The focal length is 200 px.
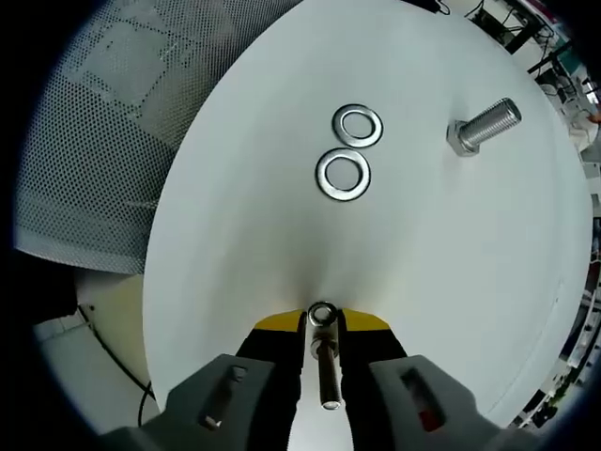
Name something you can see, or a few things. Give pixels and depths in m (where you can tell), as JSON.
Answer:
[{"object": "stud", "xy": [484, 125]}, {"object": "small metal ring", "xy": [322, 313]}, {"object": "thin metal rod", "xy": [327, 371], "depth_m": 0.085}]

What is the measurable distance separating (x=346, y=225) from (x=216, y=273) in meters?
0.096

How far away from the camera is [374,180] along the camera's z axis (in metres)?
0.124

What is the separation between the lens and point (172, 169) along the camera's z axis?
12.6cm

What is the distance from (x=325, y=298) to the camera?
0.404 ft

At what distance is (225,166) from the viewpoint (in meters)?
0.126

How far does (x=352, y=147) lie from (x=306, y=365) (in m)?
0.161

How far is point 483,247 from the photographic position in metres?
0.123

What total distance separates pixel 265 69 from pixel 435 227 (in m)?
0.185

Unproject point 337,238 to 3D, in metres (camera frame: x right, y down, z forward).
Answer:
(0.014, 0.009, 0.124)

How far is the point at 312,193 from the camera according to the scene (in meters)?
0.124

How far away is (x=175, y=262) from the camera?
0.125 m

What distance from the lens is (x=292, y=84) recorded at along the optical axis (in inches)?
4.98

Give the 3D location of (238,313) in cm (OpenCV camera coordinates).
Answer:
(-5.4, 6.4, 12.4)

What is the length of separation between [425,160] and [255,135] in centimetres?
12.4
